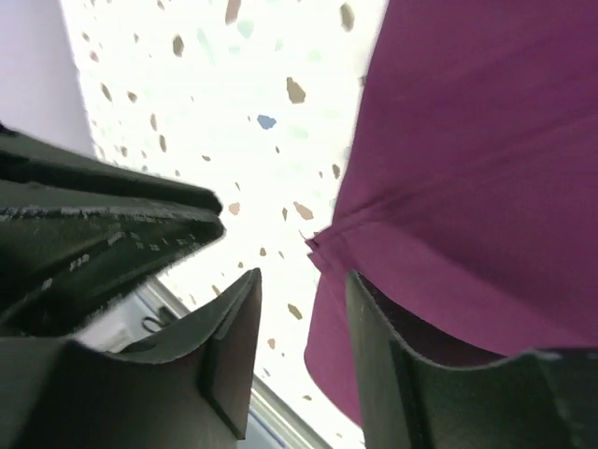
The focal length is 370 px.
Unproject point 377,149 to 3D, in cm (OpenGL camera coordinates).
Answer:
(3.5, 4.0, -18.0)

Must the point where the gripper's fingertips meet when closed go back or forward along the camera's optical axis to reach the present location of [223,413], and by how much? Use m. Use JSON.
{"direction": "back", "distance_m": 0.066}

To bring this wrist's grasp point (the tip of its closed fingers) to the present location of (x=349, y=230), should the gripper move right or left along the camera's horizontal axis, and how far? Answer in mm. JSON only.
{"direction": "right", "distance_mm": 24}

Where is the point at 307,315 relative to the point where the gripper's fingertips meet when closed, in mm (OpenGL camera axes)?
(3, -61, -191)

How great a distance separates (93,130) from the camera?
0.49 metres

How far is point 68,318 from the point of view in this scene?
0.14 m

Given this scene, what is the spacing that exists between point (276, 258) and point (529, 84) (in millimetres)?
242

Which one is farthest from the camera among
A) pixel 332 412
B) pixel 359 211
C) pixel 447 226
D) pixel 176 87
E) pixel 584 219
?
pixel 332 412

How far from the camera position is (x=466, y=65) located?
0.493 feet

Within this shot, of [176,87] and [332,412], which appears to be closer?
[176,87]

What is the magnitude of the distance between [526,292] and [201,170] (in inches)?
11.63

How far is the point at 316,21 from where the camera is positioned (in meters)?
0.21

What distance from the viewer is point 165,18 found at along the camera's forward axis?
0.970 feet

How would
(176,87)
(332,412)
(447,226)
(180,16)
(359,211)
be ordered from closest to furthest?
(447,226)
(359,211)
(180,16)
(176,87)
(332,412)

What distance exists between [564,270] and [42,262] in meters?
0.19

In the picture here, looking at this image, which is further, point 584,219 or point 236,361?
point 584,219

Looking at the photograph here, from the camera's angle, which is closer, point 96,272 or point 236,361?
point 236,361

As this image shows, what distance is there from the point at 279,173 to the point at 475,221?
0.541ft

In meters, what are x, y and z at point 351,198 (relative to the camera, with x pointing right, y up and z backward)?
(0.023, 0.016, -0.190)

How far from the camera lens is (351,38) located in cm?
20.0

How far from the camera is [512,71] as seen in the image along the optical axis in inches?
5.56

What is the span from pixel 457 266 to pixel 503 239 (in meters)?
0.02

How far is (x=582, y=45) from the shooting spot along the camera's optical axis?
0.13 meters

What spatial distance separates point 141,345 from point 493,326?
0.15m

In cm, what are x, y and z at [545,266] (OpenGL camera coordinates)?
(9.3, -1.4, -14.2)

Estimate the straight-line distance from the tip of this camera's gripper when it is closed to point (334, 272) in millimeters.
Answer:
62

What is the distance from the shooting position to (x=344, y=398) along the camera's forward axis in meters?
0.25
